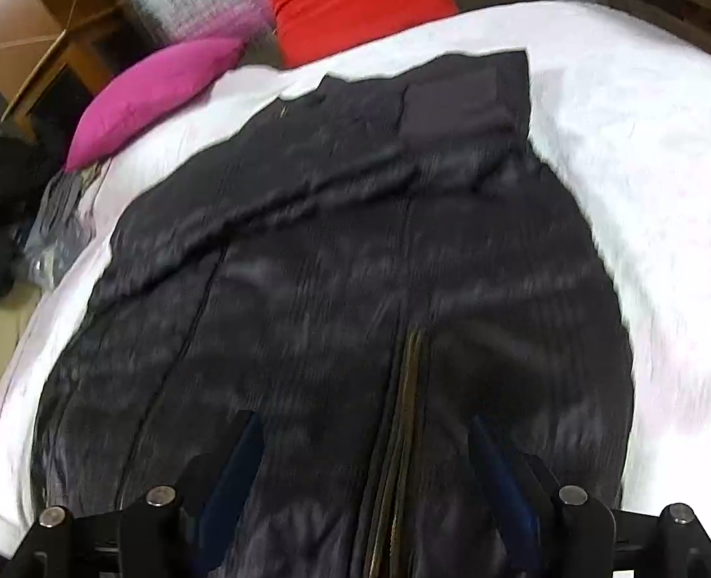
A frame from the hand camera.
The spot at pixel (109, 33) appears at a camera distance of 83.1 cm.
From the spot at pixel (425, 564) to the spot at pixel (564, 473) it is 6.5 cm.
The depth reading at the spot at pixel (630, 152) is 23.5 cm.
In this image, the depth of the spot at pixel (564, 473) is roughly 12.5 cm.
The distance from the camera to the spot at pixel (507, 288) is 18.9 cm.
